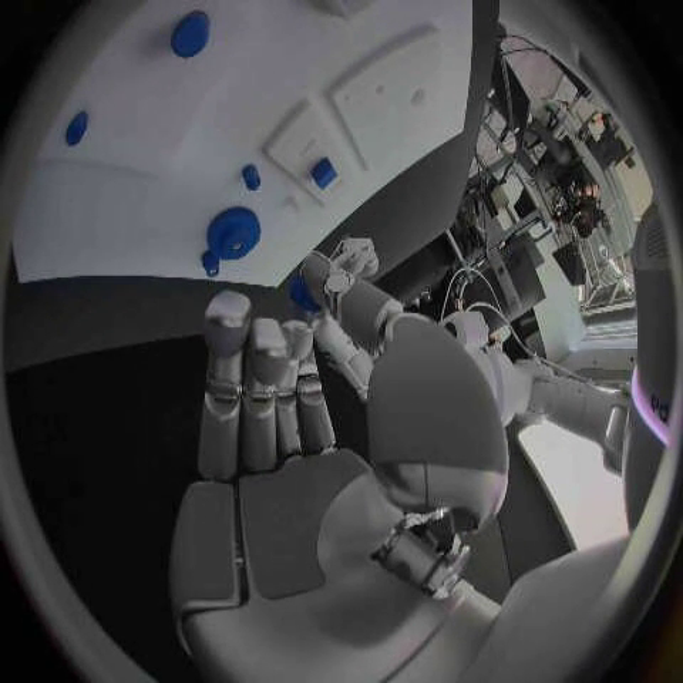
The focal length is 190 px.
farther one between the blue knob seen at <234, 232> and the point at <219, 155> ... The blue knob seen at <234, 232>.
shallower of the point at <241, 199> and the point at <356, 211> ... The point at <241, 199>.
lens-to-point at <332, 128> distance ... 13 cm.
camera depth of the point at <335, 194> ... 22 cm.
depth of the point at <221, 212> ... 15 cm.
viewer distance to the point at <188, 214> ... 13 cm.
est. distance the blue knob seen at <234, 232> to the point at <241, 199> ... 3 cm.
